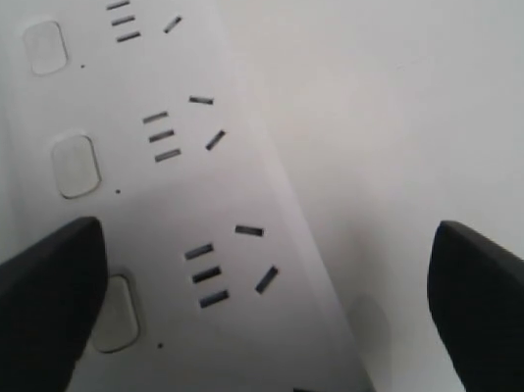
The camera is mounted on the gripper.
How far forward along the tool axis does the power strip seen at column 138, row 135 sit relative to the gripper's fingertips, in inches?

about 0.7 in

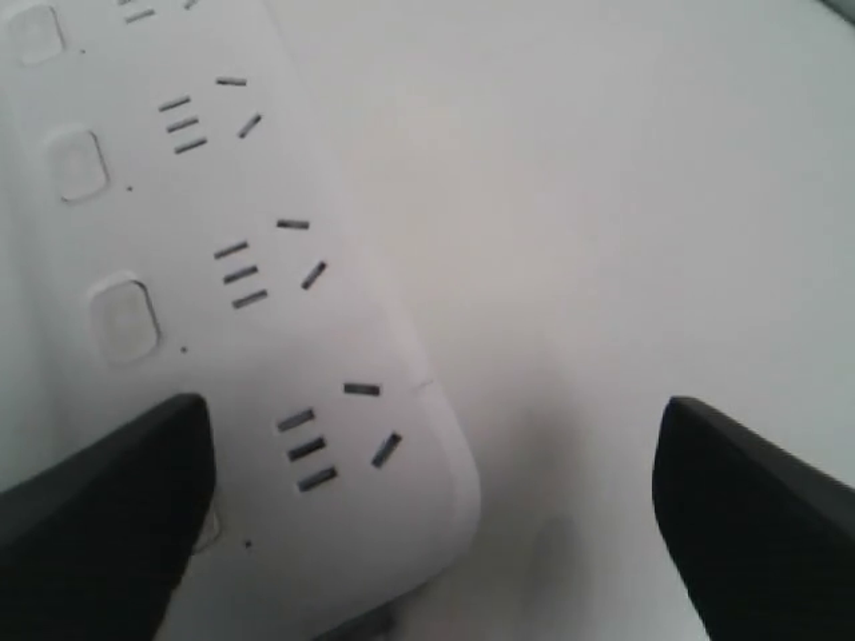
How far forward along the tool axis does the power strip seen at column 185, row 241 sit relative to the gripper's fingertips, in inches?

about 1.6 in

